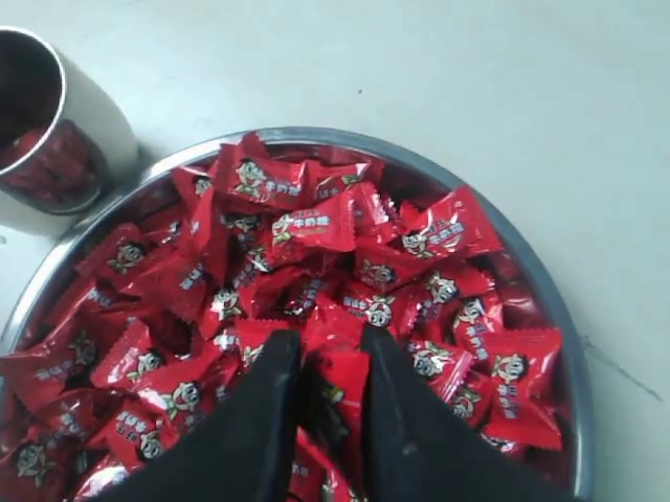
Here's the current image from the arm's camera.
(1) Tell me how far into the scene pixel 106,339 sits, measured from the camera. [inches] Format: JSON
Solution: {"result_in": 8.7}
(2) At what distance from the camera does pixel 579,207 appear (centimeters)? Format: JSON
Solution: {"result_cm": 24.8}
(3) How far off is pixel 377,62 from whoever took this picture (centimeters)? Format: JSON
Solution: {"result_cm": 27.8}
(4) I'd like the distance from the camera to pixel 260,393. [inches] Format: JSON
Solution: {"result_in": 3.4}
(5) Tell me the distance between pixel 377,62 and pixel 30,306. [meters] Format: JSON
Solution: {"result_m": 0.202}
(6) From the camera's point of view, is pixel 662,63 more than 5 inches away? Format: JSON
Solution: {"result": true}
